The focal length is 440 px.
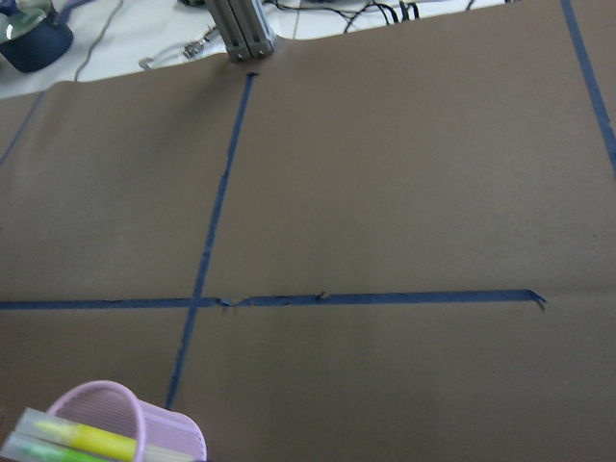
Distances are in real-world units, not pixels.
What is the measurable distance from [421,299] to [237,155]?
288 mm

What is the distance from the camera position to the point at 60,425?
0.943 ft

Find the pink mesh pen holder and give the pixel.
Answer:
(163, 433)

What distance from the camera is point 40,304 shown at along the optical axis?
0.50m

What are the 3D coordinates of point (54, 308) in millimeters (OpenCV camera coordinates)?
(-283, 88, 493)

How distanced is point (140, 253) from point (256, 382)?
214mm

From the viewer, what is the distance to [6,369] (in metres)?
0.47

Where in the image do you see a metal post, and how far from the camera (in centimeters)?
[241,28], 59.6 centimeters

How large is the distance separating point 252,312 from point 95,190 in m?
0.31

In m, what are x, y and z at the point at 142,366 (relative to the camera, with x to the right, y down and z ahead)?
(-0.158, 0.130, 0.424)

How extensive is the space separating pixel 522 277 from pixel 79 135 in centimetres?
62.2

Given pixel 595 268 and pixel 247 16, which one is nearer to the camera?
pixel 595 268

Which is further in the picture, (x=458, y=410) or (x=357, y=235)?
(x=357, y=235)

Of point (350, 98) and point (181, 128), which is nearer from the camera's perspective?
point (350, 98)

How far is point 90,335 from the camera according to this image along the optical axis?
0.46 m

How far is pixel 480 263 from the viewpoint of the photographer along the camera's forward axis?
388 mm

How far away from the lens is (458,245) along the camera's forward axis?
1.321ft

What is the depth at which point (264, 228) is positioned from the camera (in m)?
0.47

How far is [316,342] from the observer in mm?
391
